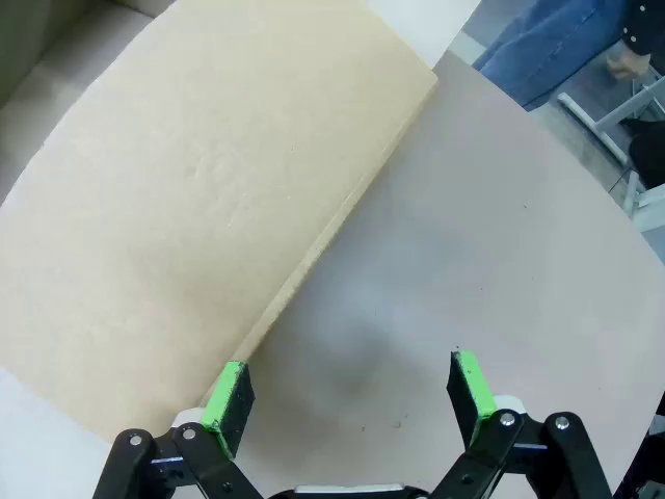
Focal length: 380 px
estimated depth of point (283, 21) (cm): 14.5
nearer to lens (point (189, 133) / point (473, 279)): point (189, 133)
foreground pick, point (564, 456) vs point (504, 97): point (564, 456)
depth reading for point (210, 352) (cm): 14.0
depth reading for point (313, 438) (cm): 24.1
